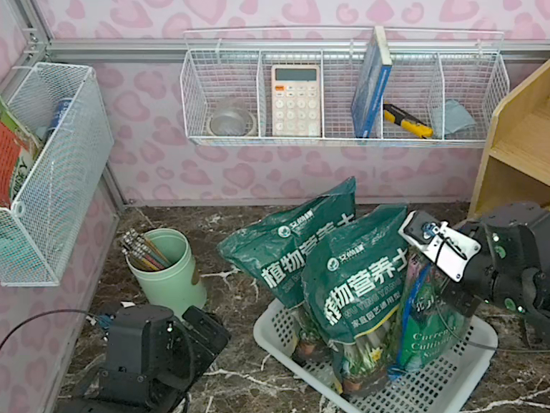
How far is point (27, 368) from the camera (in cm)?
93.6
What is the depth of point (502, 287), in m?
0.581
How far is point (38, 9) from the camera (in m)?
0.913
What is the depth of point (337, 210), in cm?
84.1
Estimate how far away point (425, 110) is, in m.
1.039
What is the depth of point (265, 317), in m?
0.923
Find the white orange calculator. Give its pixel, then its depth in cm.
(295, 88), 95.5 cm
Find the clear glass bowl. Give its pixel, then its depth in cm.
(221, 123), 98.4 cm
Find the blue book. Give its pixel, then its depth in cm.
(372, 83), 88.1 cm
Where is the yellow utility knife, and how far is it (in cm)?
(408, 122), 98.6 cm
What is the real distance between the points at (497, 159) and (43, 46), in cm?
80.4
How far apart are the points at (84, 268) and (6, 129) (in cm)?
41.6
